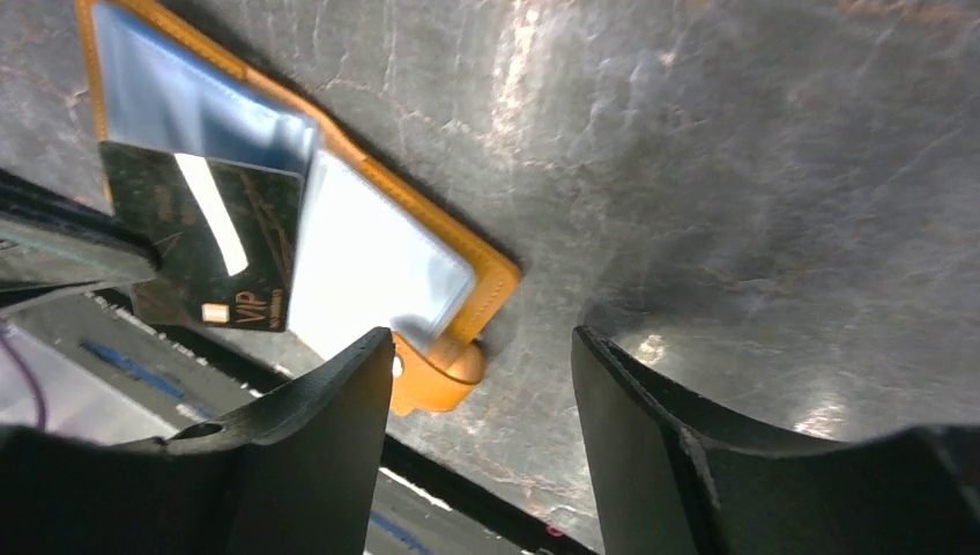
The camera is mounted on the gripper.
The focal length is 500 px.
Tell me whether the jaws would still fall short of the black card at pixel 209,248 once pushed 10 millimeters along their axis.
Yes

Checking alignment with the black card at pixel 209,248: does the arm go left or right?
left

